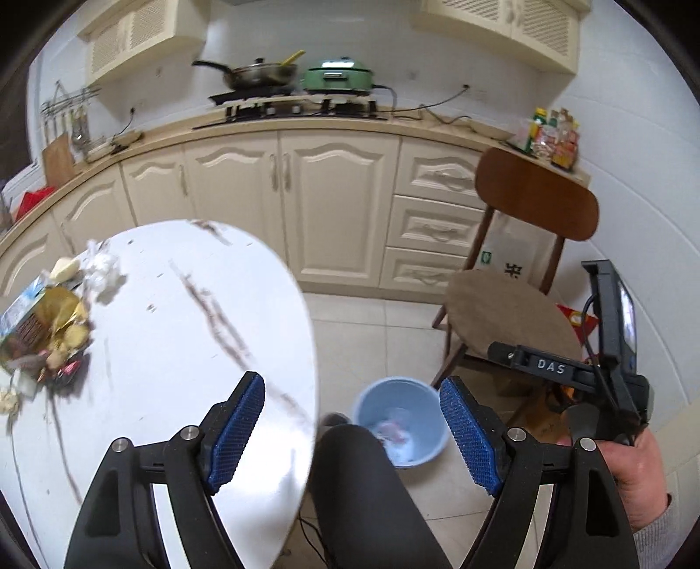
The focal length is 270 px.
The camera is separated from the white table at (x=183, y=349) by 21cm.
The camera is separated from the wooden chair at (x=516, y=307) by 68cm.
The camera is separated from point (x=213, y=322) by 23cm.
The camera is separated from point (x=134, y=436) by 14cm.
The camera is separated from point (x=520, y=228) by 88cm.
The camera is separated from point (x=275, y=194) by 92cm.
